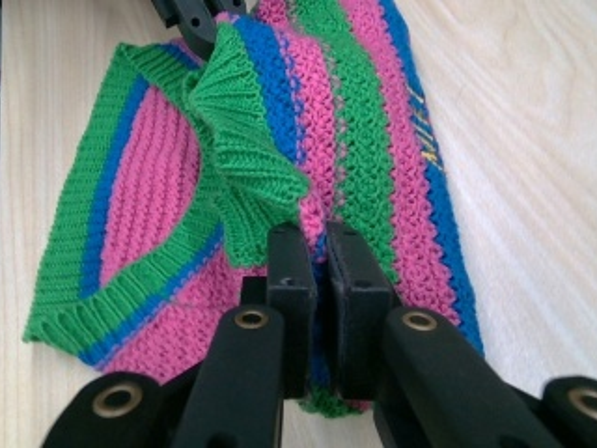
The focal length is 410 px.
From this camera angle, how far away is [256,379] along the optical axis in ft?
0.178

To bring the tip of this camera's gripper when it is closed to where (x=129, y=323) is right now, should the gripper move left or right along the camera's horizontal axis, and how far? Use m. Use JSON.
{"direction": "left", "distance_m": 0.053}

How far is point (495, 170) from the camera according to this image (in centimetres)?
15.8

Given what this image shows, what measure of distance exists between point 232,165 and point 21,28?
22.5 centimetres

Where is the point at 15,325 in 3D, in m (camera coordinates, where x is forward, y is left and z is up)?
(0.149, 0.109, -0.039)

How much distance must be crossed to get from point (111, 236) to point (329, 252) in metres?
0.103

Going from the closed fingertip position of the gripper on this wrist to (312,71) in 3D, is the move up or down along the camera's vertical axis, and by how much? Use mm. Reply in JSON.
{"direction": "up", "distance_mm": 50}

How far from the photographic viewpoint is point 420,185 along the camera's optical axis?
0.116m

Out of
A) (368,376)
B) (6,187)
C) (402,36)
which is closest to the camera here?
(368,376)

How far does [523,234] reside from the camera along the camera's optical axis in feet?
0.478

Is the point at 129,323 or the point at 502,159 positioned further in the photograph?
the point at 502,159

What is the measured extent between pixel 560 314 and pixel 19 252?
20.3cm

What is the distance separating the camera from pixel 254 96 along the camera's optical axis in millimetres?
111

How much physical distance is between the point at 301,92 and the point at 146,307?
0.263 ft

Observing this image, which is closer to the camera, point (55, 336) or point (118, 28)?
point (55, 336)

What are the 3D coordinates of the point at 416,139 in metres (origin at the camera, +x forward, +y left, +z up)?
(0.124, -0.035, 0.026)

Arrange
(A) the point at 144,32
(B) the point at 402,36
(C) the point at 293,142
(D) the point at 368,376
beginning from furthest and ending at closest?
(A) the point at 144,32 > (B) the point at 402,36 > (C) the point at 293,142 > (D) the point at 368,376

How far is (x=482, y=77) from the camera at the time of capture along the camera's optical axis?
0.582 feet

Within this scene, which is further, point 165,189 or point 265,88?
point 165,189

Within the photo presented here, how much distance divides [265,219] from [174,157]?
0.079 m

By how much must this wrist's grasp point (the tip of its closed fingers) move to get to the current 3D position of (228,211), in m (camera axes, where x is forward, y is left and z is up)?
(0.004, 0.021, 0.010)

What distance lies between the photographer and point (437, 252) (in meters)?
0.107

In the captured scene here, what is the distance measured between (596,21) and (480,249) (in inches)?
4.85

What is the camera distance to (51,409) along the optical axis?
13.4 cm

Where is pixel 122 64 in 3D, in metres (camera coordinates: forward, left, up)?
(0.196, 0.088, 0.080)

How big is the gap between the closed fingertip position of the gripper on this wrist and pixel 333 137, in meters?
0.032

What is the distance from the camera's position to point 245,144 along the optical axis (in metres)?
0.099
